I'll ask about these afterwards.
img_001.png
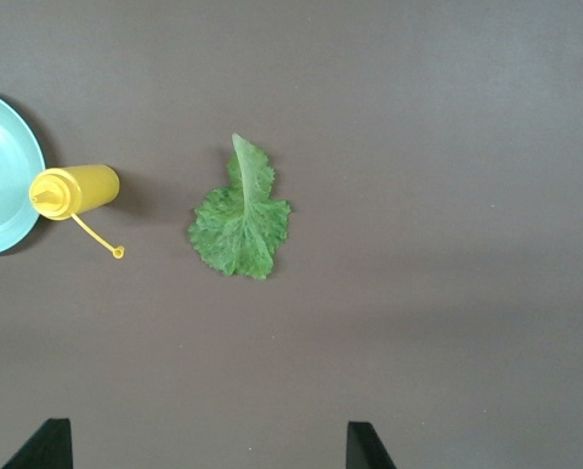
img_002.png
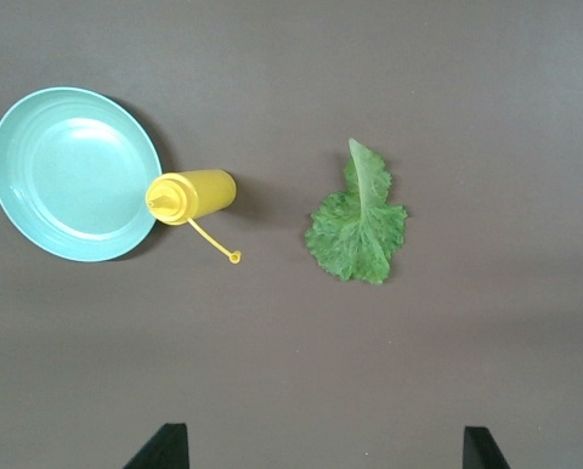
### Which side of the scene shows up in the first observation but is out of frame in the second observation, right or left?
Right

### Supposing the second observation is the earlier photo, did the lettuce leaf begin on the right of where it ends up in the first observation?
Yes

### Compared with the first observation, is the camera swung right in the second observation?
No

